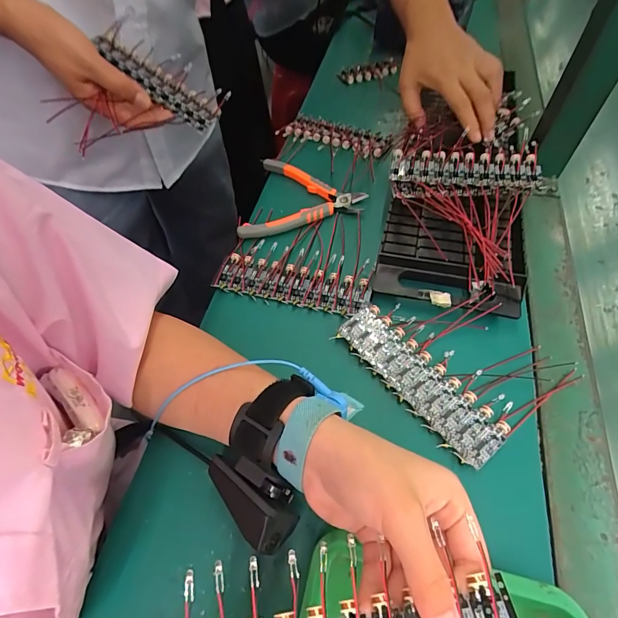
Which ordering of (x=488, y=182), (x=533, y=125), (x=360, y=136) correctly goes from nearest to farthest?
(x=488, y=182) → (x=533, y=125) → (x=360, y=136)

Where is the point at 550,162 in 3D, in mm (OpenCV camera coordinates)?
(274, -167, 433)

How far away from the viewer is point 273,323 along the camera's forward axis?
14.76 inches

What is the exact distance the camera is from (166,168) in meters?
0.620

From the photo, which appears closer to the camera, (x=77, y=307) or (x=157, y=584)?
(x=77, y=307)

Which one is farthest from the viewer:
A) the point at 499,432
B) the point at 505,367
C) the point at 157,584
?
the point at 505,367

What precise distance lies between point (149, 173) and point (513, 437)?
0.616 m

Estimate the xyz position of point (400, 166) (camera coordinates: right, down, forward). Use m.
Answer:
(0.101, -0.156, 0.419)

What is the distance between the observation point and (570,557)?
0.256m

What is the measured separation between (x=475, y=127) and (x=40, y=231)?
16.29 inches

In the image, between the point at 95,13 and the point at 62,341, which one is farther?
the point at 95,13

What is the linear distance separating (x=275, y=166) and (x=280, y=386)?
0.351 m

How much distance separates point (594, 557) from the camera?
0.255 m

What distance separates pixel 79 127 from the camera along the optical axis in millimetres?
498

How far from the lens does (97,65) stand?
361 mm

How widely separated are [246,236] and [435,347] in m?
0.242

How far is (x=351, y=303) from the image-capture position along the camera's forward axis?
0.374 m

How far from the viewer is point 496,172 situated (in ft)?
1.325

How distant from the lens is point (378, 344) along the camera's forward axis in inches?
13.41

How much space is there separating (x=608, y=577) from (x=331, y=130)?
1.763ft

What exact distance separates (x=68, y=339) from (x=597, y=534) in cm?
37.8

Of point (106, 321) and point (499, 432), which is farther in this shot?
point (499, 432)

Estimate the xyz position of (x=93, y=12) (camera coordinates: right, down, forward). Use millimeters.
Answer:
(-232, -320, 411)
